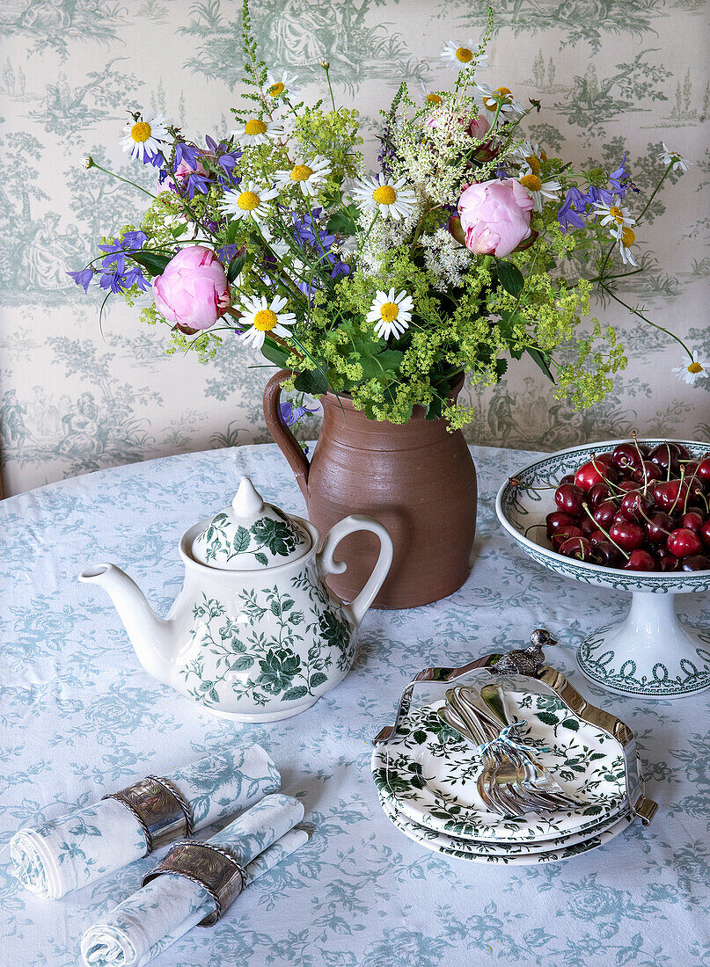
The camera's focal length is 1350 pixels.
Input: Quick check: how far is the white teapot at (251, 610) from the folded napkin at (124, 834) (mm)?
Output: 202 millimetres.
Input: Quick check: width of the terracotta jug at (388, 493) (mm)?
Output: 176 millimetres.
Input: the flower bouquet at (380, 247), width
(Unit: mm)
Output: 430 millimetres.
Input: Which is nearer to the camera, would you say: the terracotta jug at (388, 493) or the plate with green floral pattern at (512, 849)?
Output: The plate with green floral pattern.
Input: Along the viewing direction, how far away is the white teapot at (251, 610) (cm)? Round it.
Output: 104 centimetres.
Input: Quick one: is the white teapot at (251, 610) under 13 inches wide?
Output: Yes.
